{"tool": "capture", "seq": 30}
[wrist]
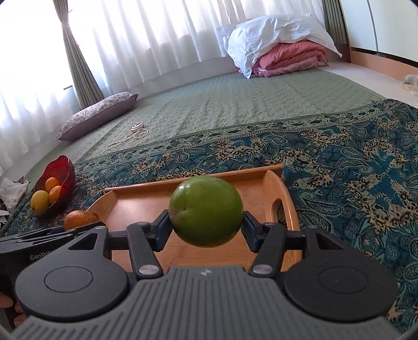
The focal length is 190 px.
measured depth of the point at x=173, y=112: 87.7 centimeters
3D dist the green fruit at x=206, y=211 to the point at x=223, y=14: 156.6 centimeters
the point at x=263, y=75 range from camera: 105.8 centimeters
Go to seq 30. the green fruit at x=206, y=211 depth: 10.9 centimeters
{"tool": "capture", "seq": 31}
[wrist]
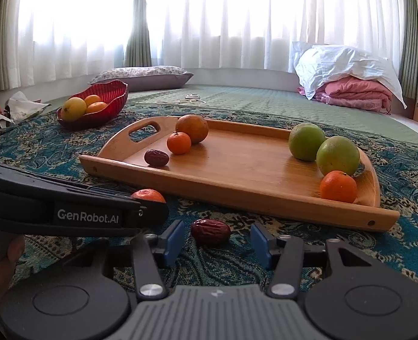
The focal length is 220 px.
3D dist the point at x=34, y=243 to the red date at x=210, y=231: 16.0 centimeters
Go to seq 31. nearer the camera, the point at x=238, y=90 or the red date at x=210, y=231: the red date at x=210, y=231
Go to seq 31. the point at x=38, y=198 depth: 6.7 centimeters
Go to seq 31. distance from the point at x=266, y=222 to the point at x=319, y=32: 169.5 centimeters
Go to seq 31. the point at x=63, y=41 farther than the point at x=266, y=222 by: 82.4 centimeters
